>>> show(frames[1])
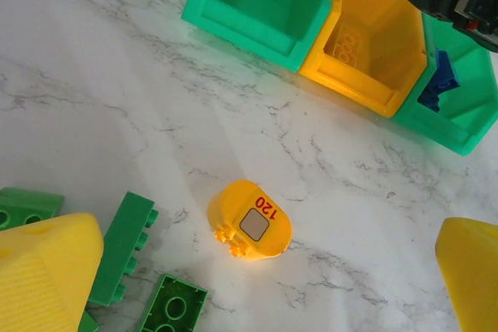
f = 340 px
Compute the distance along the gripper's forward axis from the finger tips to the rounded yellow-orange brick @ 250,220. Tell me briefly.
The rounded yellow-orange brick @ 250,220: 11.0 centimeters.
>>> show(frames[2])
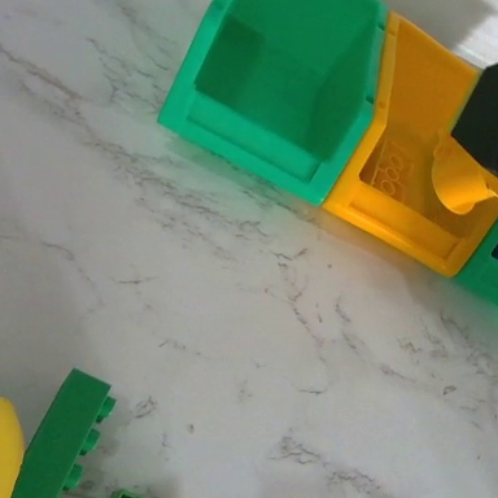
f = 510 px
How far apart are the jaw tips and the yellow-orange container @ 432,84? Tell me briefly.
Looks like 40.8 centimeters.
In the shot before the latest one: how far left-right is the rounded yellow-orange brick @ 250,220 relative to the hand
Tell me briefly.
1.4 centimeters to the left.
